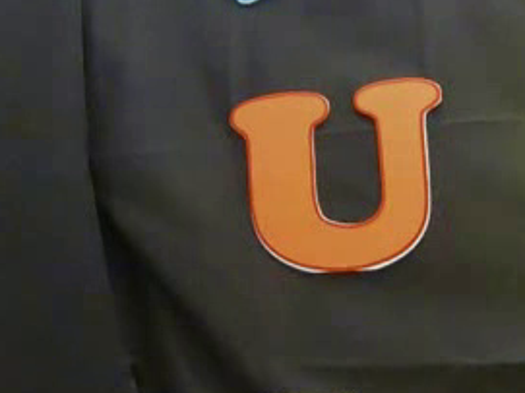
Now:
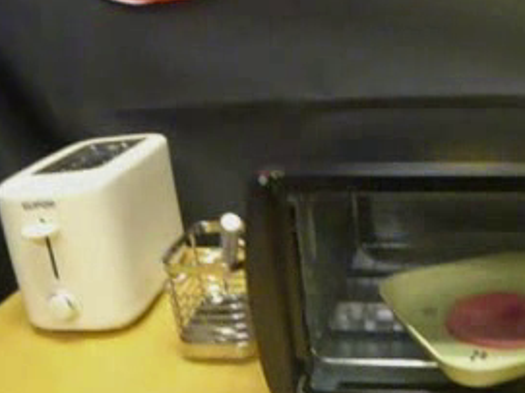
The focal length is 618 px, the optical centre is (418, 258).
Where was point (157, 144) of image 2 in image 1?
out of view
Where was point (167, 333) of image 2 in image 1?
out of view
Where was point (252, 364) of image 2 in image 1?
out of view
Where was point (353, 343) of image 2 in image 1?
out of view
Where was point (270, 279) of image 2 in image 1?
out of view
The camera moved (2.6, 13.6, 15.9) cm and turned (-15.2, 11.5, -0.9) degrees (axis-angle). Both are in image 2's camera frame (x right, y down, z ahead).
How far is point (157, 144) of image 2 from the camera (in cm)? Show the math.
Same point in image 1: out of view, so can't triangulate
Estimated depth ~ 58.4 cm
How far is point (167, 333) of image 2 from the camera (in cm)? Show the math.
Same point in image 1: out of view, so can't triangulate
Estimated depth ~ 50.4 cm
